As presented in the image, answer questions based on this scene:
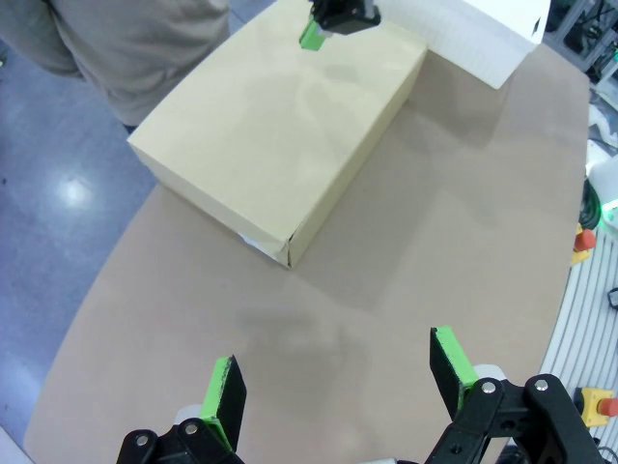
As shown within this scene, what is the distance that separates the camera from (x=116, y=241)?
1298 mm

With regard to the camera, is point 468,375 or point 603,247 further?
point 603,247

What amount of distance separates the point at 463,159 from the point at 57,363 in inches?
26.19

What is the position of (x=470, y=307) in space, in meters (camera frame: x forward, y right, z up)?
(0.431, 0.206, -0.076)

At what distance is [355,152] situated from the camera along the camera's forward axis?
356mm

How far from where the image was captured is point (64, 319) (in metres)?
1.194

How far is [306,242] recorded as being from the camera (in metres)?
0.405

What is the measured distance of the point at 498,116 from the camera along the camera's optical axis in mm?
521

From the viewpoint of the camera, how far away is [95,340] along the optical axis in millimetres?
386

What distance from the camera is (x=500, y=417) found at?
8.4 centimetres

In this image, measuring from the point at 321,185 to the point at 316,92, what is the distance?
4.54 inches

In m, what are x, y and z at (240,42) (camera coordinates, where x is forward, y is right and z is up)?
(0.374, -0.094, 0.259)

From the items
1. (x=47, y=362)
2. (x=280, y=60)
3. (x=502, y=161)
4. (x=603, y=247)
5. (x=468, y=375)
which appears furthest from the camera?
(x=47, y=362)

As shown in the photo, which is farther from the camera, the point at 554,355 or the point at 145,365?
the point at 554,355

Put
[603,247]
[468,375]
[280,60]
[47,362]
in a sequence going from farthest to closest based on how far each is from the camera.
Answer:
[47,362] → [603,247] → [280,60] → [468,375]

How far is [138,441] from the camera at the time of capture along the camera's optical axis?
0.265 ft

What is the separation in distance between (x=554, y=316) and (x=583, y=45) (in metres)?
2.206

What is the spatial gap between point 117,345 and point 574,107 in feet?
3.045

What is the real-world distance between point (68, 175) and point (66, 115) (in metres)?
0.412

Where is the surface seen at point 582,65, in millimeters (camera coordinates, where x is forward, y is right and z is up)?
(1540, 1720, 1198)

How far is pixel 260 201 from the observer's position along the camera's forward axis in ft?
1.055

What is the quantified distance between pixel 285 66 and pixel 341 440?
0.447 metres

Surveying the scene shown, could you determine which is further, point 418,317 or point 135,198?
point 135,198
